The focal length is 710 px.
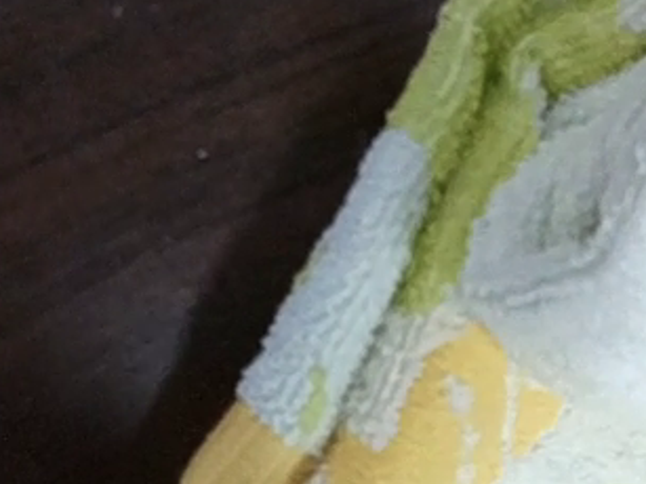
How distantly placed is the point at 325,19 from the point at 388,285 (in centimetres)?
3.6

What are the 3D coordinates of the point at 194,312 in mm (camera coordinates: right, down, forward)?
(-16, 9, 86)

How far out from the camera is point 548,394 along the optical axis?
9.4 cm

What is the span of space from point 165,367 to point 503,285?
0.041 metres

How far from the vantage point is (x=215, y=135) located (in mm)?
85

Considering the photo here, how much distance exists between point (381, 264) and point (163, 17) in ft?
0.128

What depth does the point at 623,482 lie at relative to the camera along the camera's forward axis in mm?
110

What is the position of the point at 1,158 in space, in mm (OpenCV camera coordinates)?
(-35, -9, 72)

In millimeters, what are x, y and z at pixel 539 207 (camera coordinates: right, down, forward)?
(24, -4, 76)

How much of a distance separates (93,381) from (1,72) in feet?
0.119

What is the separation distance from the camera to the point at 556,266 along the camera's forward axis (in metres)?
0.073

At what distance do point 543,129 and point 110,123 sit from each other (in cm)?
5.0

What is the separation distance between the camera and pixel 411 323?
0.272 feet

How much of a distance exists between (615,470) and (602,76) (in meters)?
0.069

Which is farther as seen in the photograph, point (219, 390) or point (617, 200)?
point (219, 390)

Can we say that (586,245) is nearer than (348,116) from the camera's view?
Yes

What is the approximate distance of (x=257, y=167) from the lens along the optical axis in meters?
0.088

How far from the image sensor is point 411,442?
83 mm

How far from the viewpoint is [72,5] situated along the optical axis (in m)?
0.074

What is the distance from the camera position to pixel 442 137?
0.083 m
